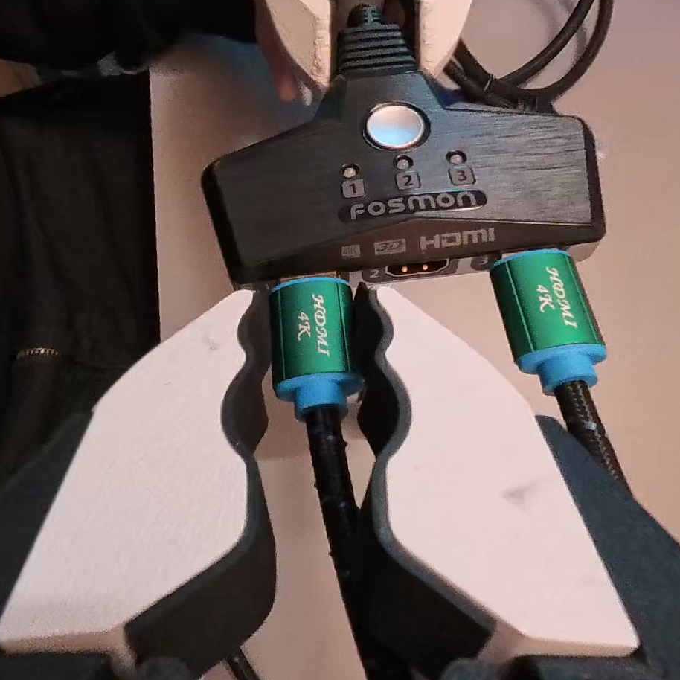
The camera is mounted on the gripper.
1. Which is closer to the camera if you compare the surface at column 97, row 41 and the surface at column 424, row 629? Format: JSON
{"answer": "surface at column 424, row 629"}
2. What's the camera's distance to the surface at column 557, row 576 in millimetres? Format: JSON
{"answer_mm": 70}
3. Tell me how far into the scene the surface at column 473, row 355 sits, measured from the camera. (in millimetres) Format: JSON
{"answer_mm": 109}
4. Is the surface at column 534, row 159 less than 70 millimetres from the camera? Format: JSON
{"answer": false}
5. Checking: how far is the surface at column 234, row 18 from my camera right now in millimetres? Format: JSON
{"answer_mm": 315}
6. Can you tell if the surface at column 74, row 452 is more than 200 millimetres away from the camera? Format: JSON
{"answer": false}
7. Compute the norm of the vector from the surface at column 234, row 18 to the surface at column 534, row 159. (in millimetres) Format: JSON
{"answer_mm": 230}
